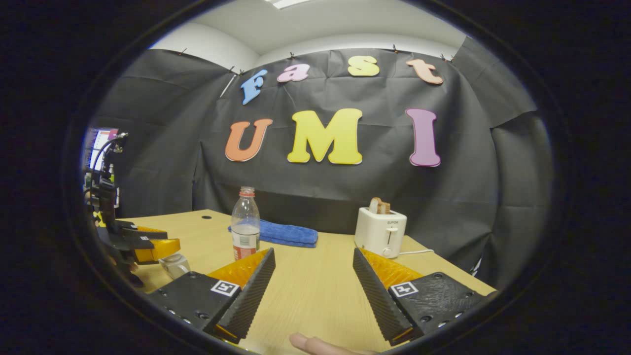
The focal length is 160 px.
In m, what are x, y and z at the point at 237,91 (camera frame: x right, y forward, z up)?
(-0.653, 0.984, 0.840)

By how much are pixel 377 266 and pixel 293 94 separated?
0.962 m

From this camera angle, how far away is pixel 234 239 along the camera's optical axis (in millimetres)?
267

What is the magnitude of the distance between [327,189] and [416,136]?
45.1cm

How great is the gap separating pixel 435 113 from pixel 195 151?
5.113ft

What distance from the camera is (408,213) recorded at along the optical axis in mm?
550

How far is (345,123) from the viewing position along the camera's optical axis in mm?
658

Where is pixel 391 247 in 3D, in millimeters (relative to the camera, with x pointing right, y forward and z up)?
(212, 375, -213)

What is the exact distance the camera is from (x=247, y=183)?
79.1cm

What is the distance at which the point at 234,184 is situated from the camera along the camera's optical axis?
0.823 m

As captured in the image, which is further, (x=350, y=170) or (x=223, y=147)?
(x=223, y=147)

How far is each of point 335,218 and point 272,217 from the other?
307 millimetres

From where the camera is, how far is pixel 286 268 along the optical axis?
33.1cm

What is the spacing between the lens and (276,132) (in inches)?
30.74

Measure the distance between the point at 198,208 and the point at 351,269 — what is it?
3.818 ft

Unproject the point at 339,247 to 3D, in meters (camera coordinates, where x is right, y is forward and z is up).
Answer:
(0.081, 0.502, -0.262)

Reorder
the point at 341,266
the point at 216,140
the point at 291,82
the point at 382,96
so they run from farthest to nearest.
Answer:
1. the point at 216,140
2. the point at 291,82
3. the point at 382,96
4. the point at 341,266

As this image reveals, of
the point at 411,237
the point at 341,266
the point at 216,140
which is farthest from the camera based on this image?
the point at 216,140

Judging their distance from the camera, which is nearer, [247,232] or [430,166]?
[247,232]

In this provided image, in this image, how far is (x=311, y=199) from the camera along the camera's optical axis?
671 mm

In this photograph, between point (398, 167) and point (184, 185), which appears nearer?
point (398, 167)

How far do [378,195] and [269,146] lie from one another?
1.930 feet

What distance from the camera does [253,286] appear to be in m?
0.075
